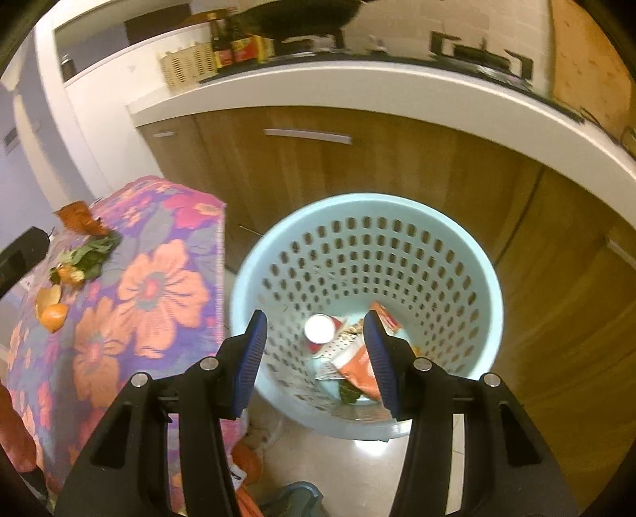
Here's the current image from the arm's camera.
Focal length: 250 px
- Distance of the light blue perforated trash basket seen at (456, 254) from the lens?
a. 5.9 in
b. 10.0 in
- b. 10.0 in
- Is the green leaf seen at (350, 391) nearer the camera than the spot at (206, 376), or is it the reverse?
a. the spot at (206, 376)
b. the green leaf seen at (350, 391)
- a. the spot at (206, 376)
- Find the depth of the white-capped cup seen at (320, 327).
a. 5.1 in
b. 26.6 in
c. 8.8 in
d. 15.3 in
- d. 15.3 in
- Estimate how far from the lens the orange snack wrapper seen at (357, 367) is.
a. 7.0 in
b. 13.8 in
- b. 13.8 in
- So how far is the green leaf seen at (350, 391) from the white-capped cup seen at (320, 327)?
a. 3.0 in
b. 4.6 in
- b. 4.6 in
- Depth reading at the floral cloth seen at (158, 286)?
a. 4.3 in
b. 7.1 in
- b. 7.1 in
